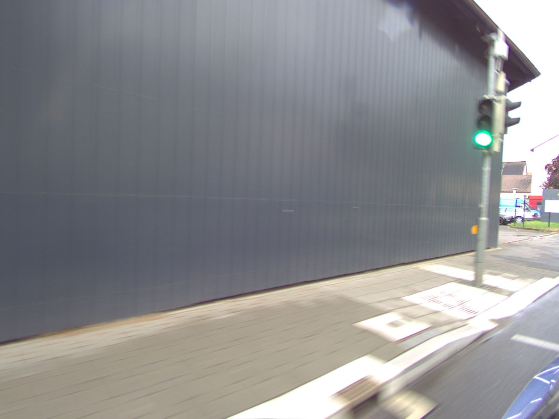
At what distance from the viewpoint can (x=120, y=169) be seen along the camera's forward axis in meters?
3.47

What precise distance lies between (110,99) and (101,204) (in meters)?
1.01

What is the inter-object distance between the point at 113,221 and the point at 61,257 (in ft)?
1.79

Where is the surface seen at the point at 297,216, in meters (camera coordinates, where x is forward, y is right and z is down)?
(5.24, 0.27, 0.10)

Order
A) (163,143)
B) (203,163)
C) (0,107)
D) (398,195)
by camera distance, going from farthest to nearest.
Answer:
(398,195)
(203,163)
(163,143)
(0,107)

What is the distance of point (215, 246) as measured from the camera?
4.27m

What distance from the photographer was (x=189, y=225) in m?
3.99

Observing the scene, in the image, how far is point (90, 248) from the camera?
130 inches

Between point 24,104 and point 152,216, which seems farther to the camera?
point 152,216

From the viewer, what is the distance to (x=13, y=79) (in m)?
2.80

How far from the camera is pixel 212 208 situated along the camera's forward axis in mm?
4228

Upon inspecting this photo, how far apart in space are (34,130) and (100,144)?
1.79 feet

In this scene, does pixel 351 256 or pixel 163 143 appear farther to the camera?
pixel 351 256

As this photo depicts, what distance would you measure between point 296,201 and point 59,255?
123 inches

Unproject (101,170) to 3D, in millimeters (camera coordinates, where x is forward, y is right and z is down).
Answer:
(3346, -1746, -372)

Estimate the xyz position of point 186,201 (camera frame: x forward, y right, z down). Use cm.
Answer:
(394, -106, -9)

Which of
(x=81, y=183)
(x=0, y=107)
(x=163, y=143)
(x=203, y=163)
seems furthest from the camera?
(x=203, y=163)

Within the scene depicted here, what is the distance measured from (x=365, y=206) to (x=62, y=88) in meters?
5.00

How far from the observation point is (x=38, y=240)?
299 cm

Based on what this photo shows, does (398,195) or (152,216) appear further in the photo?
(398,195)

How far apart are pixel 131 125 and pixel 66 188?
865mm

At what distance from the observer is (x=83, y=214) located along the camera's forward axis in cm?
325

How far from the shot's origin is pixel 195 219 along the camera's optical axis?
410 cm
